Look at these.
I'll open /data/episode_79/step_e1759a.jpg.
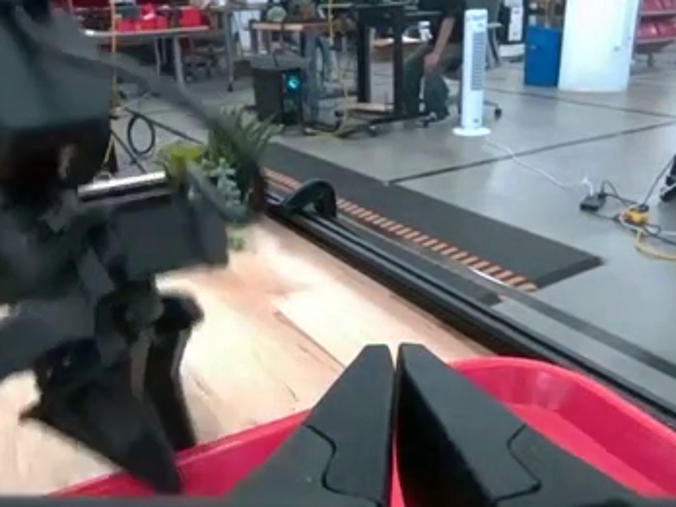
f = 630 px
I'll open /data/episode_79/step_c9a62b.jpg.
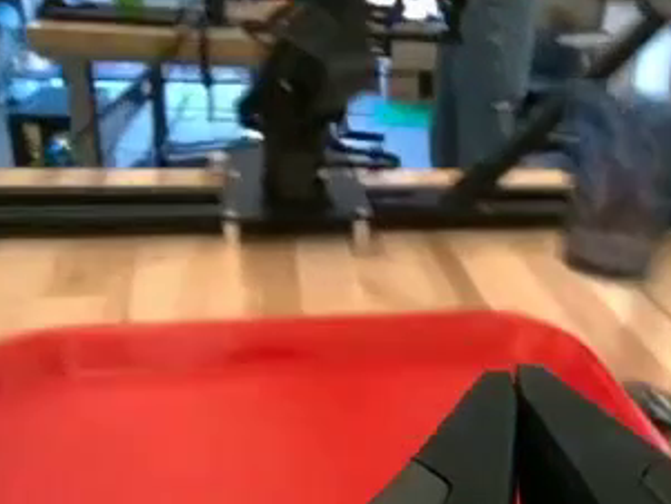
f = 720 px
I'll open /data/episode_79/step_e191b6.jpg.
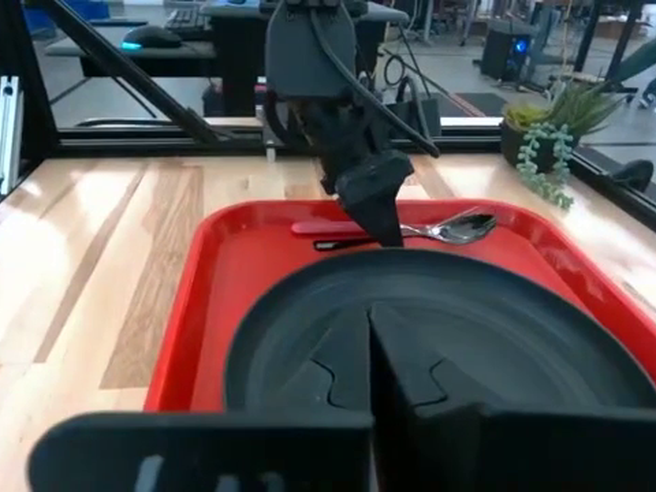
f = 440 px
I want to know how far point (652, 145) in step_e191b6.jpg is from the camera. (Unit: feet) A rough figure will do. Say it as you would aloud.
twelve feet
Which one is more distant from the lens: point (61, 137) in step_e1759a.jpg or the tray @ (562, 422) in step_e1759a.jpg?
the tray @ (562, 422) in step_e1759a.jpg
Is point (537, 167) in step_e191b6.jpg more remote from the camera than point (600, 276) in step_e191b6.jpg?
yep
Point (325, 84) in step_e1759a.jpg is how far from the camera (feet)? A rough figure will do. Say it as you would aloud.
nineteen feet
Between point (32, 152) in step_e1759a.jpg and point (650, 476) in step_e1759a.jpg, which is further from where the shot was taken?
point (650, 476) in step_e1759a.jpg
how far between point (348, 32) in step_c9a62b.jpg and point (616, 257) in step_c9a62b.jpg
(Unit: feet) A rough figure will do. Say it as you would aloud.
one foot
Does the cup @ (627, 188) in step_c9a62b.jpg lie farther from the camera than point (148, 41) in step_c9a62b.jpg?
nope
